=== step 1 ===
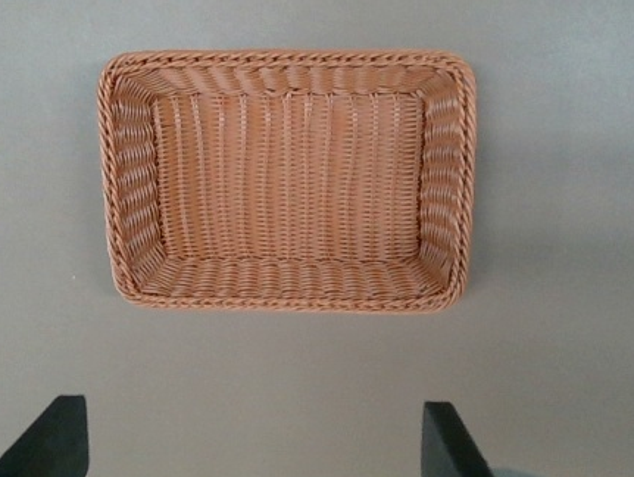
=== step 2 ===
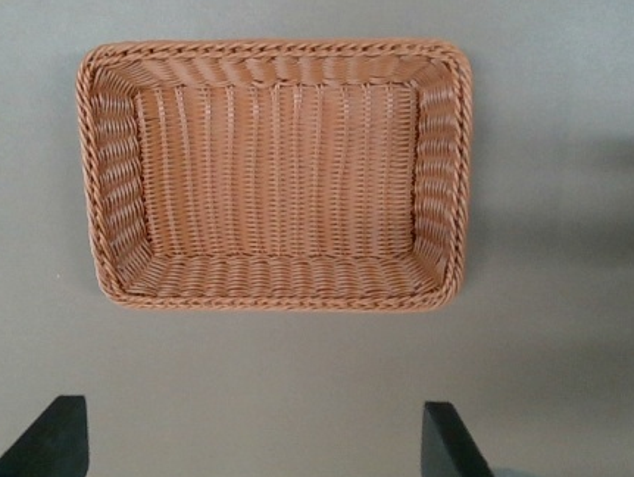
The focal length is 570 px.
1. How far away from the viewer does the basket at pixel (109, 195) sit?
52.8 cm
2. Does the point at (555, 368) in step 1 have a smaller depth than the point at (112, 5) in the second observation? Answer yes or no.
no
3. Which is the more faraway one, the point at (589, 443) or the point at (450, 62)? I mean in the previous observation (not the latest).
the point at (589, 443)
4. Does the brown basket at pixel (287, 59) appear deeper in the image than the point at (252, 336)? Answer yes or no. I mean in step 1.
no
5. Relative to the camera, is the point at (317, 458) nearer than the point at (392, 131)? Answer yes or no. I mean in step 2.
no
